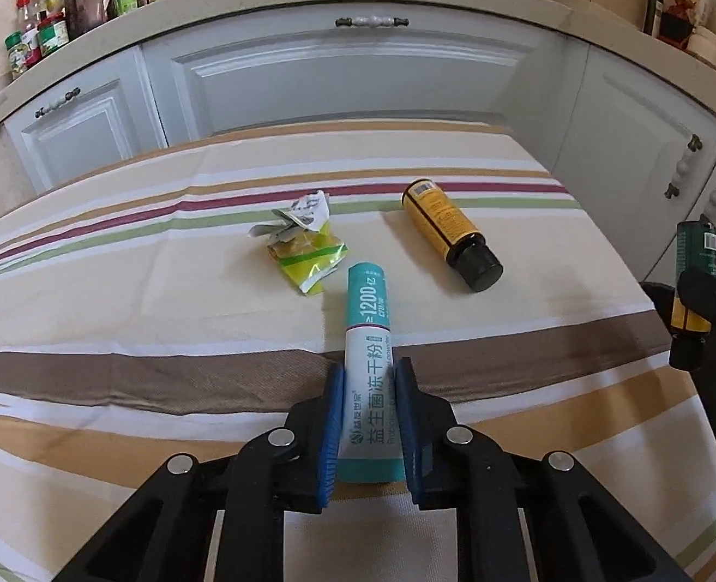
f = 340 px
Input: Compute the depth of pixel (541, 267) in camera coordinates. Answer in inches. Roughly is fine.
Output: Its depth is about 7 in.
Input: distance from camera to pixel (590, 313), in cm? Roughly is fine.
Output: Pixel (590, 313) sits about 15 cm away.
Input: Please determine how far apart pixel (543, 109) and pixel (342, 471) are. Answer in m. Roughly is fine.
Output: ~0.79 m
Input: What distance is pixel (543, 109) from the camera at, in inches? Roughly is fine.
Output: 23 in, roughly.
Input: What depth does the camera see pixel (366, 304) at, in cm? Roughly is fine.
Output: It's 14 cm away.
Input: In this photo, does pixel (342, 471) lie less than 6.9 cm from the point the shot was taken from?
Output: nope
